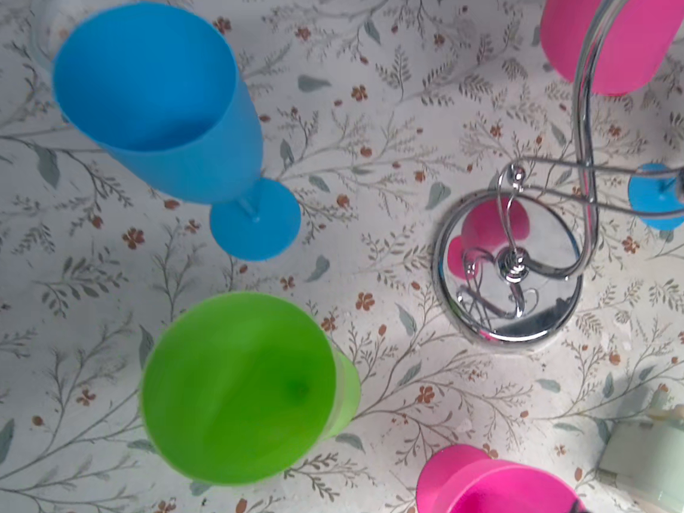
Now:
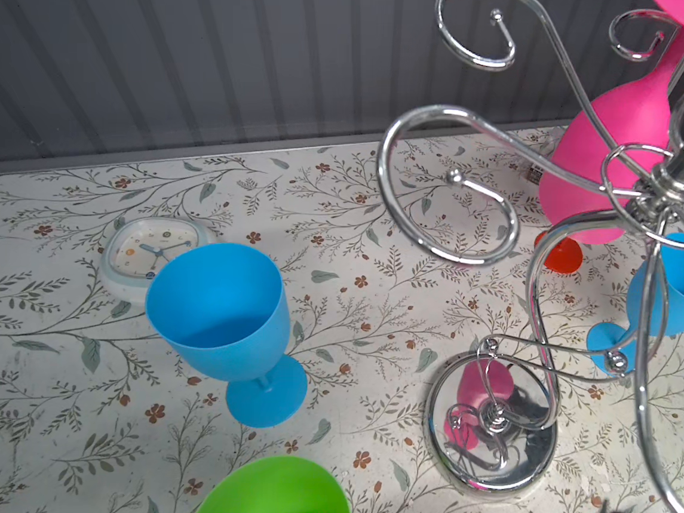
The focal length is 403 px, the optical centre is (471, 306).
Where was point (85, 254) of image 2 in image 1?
[13, 36]
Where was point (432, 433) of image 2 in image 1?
[441, 279]
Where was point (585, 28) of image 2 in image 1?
out of view
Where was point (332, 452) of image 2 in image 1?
[332, 291]
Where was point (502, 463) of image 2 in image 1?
[518, 312]
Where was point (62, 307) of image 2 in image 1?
[1, 106]
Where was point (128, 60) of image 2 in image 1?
out of view
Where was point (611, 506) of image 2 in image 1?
[630, 364]
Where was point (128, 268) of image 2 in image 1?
hidden
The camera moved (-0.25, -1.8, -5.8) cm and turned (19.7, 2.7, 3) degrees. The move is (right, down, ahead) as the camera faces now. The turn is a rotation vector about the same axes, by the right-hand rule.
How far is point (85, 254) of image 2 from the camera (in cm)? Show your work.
In image 1: (13, 36)
Lens distortion: small, but non-square pixels can throw off triangulation
Depth by eye ≈ 44.4 cm
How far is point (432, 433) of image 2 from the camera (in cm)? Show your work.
In image 1: (441, 279)
Lens distortion: small, but non-square pixels can throw off triangulation
Depth by eye ≈ 41.3 cm
